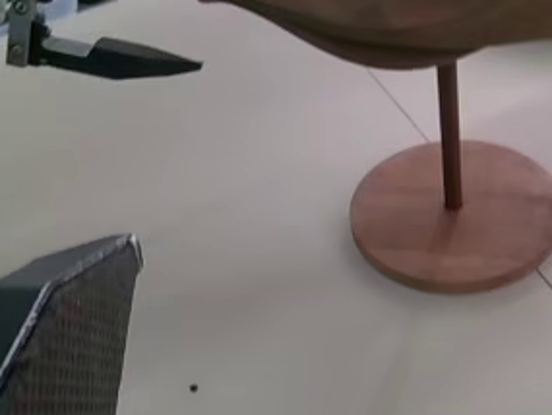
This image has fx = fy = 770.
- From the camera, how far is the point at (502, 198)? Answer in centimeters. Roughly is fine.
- 52 centimeters.
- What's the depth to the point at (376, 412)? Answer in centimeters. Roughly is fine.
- 42 centimeters.
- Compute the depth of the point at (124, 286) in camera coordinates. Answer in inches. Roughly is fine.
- 4 inches.
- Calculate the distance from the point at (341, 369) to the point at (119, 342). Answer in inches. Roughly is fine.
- 14 inches.
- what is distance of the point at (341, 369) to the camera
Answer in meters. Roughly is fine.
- 0.45 meters.
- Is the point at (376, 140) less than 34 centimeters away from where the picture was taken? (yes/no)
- No.
